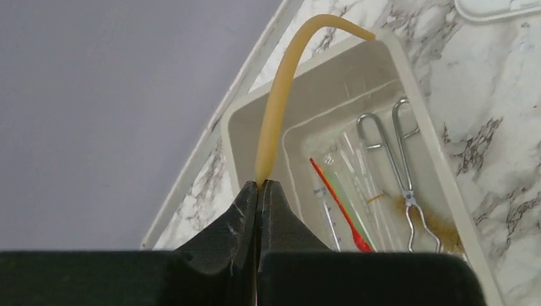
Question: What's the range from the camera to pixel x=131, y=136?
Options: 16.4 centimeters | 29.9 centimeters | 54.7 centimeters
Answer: 54.7 centimeters

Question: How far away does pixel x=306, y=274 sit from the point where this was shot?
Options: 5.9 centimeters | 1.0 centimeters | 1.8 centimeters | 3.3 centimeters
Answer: 3.3 centimeters

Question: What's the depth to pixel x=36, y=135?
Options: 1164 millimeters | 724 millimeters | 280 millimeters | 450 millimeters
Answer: 450 millimeters

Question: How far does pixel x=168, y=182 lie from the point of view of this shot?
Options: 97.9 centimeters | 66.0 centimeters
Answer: 66.0 centimeters

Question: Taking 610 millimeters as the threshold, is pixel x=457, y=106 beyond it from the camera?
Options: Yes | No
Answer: No

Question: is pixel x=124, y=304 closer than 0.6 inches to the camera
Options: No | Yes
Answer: No

